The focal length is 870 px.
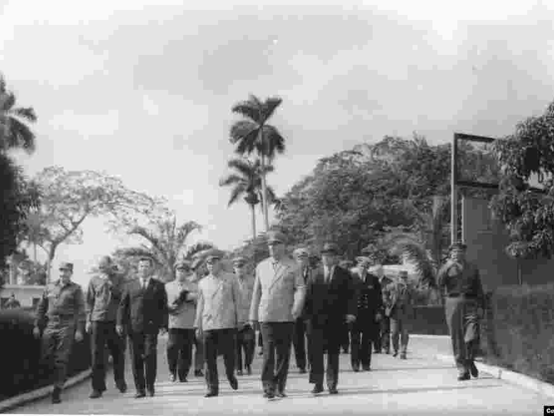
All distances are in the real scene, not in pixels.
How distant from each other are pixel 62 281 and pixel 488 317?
6992 mm

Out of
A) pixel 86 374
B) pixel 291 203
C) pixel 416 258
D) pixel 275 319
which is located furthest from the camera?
pixel 291 203

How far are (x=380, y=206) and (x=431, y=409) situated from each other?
37.5 m

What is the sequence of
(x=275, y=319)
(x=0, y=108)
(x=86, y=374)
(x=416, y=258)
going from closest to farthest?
(x=275, y=319), (x=86, y=374), (x=0, y=108), (x=416, y=258)

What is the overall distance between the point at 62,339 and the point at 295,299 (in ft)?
11.3

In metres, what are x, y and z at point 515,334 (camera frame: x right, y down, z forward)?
(3.48, 1.84, 12.66)

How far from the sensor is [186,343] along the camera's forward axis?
14.0 meters

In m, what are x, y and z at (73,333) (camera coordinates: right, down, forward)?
(-2.80, 1.72, 11.92)

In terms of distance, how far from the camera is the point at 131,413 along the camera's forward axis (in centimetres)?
977

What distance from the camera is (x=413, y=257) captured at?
3371cm

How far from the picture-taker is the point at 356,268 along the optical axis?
16.2 m

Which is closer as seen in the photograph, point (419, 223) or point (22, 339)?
point (22, 339)

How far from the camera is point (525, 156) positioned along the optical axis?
17383mm

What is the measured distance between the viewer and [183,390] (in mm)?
12283

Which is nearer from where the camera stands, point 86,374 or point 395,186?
point 86,374

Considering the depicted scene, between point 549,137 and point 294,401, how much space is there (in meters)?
9.11

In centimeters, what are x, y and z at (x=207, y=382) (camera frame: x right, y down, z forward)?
(-89, 222, 1110)

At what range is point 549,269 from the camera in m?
19.0

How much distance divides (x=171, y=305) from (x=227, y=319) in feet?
8.99

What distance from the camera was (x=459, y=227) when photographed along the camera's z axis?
39.1 m

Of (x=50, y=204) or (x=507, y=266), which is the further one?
(x=50, y=204)

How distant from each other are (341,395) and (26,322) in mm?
4717

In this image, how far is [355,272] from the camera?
15671mm
